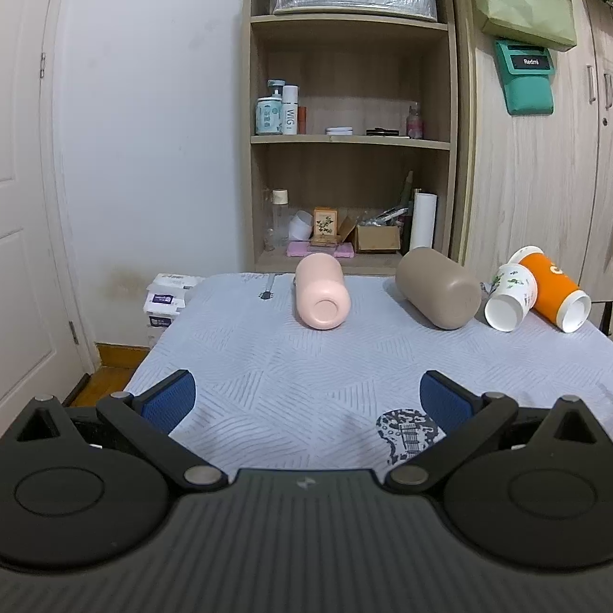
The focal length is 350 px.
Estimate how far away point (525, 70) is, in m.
0.527
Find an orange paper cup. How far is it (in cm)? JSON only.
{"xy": [562, 303], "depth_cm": 37.2}
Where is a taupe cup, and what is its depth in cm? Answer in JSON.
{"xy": [444, 292], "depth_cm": 37.3}
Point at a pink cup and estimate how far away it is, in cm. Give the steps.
Position in the image: (324, 303)
Endpoints: (295, 292), (346, 289)
Apparent size = √((346 − 295)² + (292 − 289)²) = 51 px
True size ≈ 5.5 cm
Distance = focal length × true size ÷ apparent size = 350 × 5.5 ÷ 51 = 37.7 cm
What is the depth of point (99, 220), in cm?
118.7
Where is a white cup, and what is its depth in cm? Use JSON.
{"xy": [515, 288], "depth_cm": 38.0}
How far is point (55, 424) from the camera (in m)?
0.069
